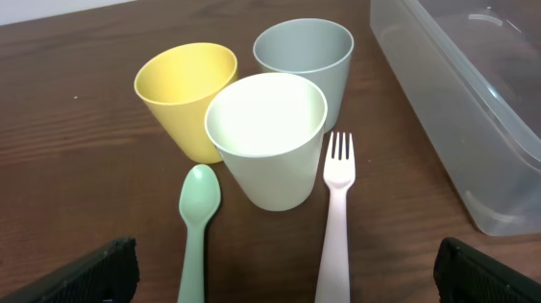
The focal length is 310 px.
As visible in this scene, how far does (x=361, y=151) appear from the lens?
271 mm

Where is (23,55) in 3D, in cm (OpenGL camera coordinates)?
(-36.6, 14.3, -46.8)

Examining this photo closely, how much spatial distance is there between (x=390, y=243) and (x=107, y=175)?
25.0cm

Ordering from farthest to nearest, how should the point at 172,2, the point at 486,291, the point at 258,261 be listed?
the point at 172,2 > the point at 258,261 > the point at 486,291

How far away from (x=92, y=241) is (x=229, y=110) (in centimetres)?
15.3

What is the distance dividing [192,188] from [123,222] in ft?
0.205

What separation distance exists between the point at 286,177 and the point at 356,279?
8.2cm

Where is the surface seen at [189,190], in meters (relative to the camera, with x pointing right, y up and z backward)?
(-0.065, -0.031, -0.256)

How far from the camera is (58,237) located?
0.845 ft

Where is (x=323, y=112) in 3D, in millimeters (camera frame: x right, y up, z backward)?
(33, 24, -192)

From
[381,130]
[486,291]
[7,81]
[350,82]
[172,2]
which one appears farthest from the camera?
[172,2]

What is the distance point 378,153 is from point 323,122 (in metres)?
0.104

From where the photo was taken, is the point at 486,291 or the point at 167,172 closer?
the point at 486,291

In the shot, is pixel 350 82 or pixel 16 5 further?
pixel 16 5

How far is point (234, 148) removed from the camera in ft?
0.765

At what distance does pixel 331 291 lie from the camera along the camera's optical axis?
0.202 metres

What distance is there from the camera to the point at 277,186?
0.204 meters

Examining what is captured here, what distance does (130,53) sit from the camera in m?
0.430

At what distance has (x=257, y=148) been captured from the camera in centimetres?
25.0

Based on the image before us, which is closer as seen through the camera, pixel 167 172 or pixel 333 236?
pixel 333 236

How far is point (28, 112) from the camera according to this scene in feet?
1.222

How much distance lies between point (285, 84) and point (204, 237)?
0.424 ft

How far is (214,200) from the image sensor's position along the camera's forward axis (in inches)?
9.95
